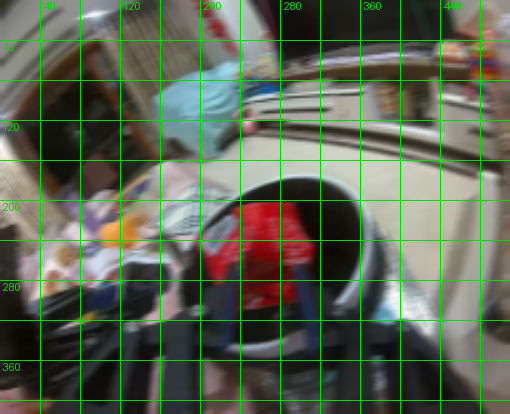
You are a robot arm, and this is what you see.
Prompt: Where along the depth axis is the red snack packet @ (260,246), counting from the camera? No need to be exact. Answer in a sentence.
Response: Seen from the camera, the red snack packet @ (260,246) lies at a depth of 0.13 meters.

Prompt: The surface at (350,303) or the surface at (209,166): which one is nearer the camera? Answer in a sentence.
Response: Comparing how far the surface at (350,303) and the surface at (209,166) are from the camera, the nearer is the surface at (350,303).

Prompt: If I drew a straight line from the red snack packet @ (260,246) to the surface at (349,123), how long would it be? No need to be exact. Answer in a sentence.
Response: Going straight from the red snack packet @ (260,246) to the surface at (349,123) covers 1.25 meters.

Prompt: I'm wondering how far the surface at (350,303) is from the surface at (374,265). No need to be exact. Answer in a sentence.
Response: The actual distance between the surface at (374,265) and the surface at (350,303) is close to 0.04 meters.

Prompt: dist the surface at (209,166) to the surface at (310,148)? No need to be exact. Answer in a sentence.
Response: In the real scene, the surface at (209,166) and the surface at (310,148) are separated by 0.93 meters, point to point.

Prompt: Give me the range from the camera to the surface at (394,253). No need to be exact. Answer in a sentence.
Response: In this image, the depth of the surface at (394,253) is roughly 0.44 meters.

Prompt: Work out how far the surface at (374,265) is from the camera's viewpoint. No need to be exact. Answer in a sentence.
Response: The surface at (374,265) lies at roughly 0.15 meters from the camera.

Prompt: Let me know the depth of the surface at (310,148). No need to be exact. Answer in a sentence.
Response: From the lens, the surface at (310,148) is about 1.34 meters away.

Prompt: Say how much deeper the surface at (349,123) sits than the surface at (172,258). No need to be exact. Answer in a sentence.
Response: Relative to the camera, the surface at (349,123) is deeper than the surface at (172,258) by 0.97 meters.

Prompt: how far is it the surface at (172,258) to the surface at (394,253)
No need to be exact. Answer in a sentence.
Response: The direct distance between the surface at (172,258) and the surface at (394,253) works out to 0.48 meters.

